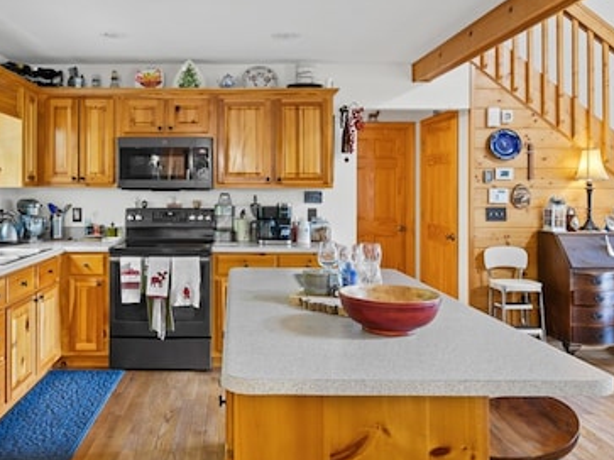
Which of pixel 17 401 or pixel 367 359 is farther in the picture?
pixel 17 401

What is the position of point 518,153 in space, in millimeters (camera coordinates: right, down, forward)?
(1825, -694, 4894)

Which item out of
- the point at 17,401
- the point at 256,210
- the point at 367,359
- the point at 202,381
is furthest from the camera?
the point at 256,210

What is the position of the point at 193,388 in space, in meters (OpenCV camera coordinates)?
(-0.77, 1.06, 3.52)

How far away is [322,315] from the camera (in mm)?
1791

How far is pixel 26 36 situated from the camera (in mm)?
3457

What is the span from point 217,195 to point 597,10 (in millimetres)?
4515

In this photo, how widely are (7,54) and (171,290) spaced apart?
2.42m

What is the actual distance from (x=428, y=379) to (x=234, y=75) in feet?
12.2

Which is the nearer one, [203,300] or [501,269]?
[203,300]

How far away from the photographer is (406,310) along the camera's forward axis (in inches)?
58.5

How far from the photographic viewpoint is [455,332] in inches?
64.6

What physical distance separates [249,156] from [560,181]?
9.11 ft

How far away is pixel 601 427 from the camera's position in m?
3.34

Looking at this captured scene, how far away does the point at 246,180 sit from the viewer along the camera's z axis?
4230 millimetres

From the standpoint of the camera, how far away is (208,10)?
312 centimetres

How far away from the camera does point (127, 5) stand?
117 inches

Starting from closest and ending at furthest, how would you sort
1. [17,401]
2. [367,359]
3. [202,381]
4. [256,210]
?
[367,359]
[17,401]
[202,381]
[256,210]

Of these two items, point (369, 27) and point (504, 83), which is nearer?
point (369, 27)

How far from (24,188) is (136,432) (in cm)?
240

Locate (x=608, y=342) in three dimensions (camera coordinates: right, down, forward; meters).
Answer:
(2.29, 0.85, 4.53)

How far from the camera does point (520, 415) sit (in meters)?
1.73

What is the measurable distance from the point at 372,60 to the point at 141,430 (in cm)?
337
